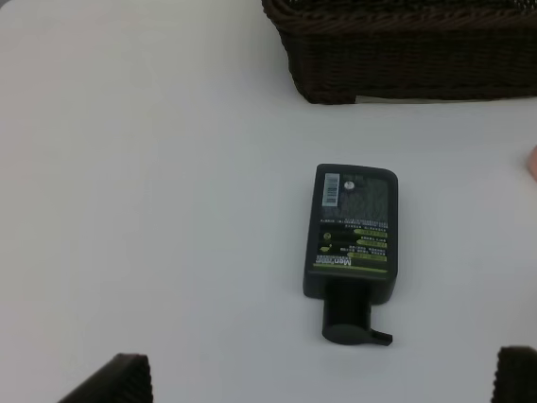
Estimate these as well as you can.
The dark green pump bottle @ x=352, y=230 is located 0.285 m from the end effector's fingertips.
